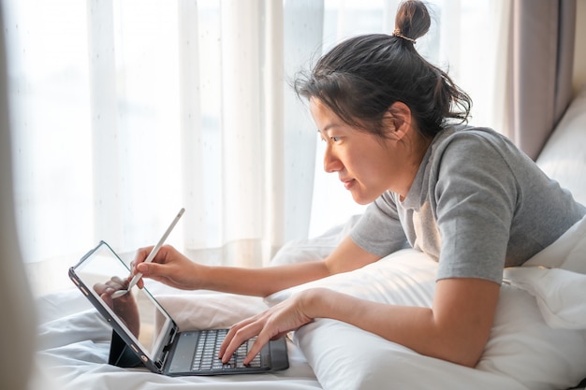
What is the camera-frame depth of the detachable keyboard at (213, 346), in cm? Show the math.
Edges: (192, 360), (260, 357)
True size parallel to the image plane ≈ 11.6 cm
Size in pixels = √((260 − 192)² + (360 − 357)²) = 68 px
Focal length ≈ 610 px
Distance from the camera = focal length × true size / size in pixels = 610 × 11.6 / 68 = 104.1 cm
